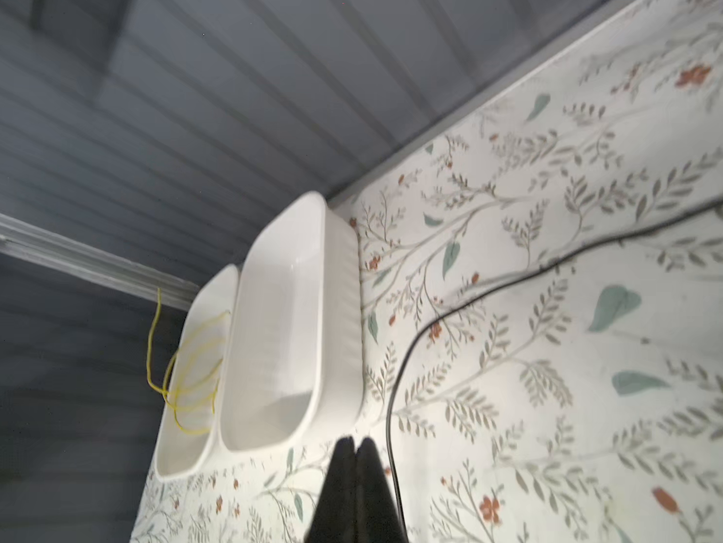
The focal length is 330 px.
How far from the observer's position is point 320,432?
26.4cm

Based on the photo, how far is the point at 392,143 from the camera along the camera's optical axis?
0.414 m

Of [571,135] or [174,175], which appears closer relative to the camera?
[571,135]

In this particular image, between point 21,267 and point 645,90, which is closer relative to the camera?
point 645,90

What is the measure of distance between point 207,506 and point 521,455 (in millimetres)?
401

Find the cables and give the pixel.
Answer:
(657,231)

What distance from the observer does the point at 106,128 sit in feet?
1.321

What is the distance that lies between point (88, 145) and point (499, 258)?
0.517 m

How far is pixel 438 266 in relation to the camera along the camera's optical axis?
0.289m

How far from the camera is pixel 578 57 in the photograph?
0.262 meters

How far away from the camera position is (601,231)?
0.209 meters

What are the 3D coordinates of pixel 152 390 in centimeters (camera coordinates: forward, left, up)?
(67.5, 43.0, -23.0)

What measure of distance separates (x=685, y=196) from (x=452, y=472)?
0.679 ft

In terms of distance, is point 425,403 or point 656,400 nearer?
point 656,400

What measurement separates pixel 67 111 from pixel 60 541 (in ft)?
2.017

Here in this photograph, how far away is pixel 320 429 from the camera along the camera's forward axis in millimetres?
259

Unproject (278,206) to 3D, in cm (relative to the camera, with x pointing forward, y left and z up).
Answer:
(52.5, 13.4, 9.8)

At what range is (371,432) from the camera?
278 millimetres
